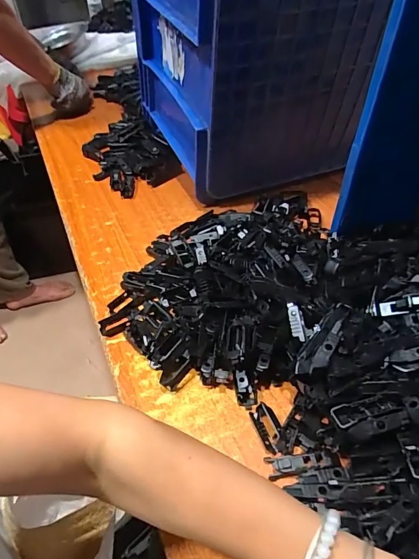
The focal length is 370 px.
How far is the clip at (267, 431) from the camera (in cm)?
37.8
